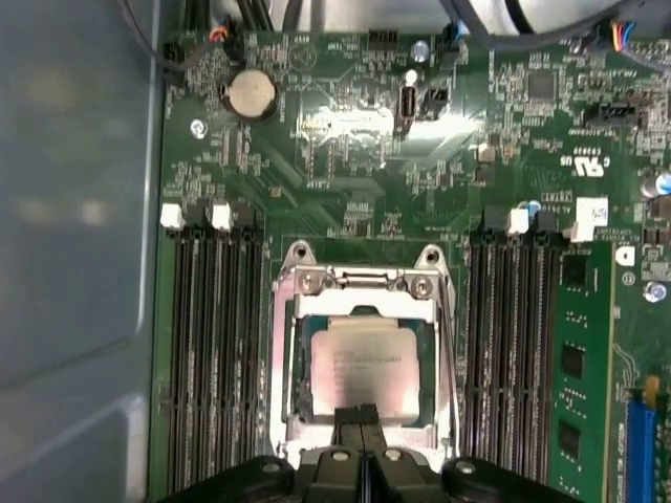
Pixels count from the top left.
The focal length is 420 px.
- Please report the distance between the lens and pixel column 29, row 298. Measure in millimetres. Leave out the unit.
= 113
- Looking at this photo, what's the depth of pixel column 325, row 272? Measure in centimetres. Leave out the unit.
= 17.2
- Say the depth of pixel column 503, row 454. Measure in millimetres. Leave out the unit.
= 170
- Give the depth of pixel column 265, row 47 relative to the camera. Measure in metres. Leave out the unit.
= 0.180
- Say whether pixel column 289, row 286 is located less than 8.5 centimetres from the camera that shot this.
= no
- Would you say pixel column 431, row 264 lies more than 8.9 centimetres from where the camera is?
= yes
